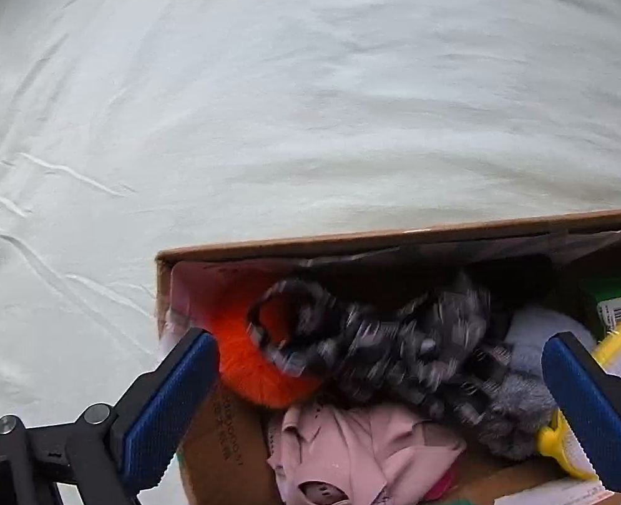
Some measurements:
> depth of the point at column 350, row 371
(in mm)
173mm.
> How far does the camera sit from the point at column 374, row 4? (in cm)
28.5cm.
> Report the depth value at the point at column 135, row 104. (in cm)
29.7cm.
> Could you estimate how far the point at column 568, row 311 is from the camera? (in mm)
218mm.
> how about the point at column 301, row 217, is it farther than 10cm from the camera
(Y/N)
Y.
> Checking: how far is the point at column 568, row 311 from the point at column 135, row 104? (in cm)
38.2cm.
